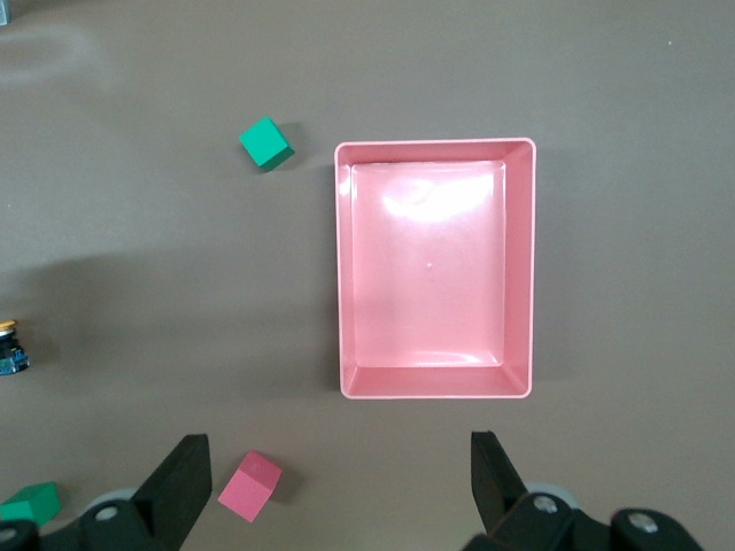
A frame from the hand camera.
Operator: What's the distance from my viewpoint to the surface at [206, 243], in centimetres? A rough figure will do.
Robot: 66cm
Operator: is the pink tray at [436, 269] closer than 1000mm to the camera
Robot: yes
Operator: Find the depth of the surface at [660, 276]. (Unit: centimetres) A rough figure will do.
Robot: 63cm
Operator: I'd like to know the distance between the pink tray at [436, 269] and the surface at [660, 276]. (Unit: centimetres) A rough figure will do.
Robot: 32cm
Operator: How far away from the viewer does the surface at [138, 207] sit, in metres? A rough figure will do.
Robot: 0.66m
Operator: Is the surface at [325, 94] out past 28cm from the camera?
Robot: yes
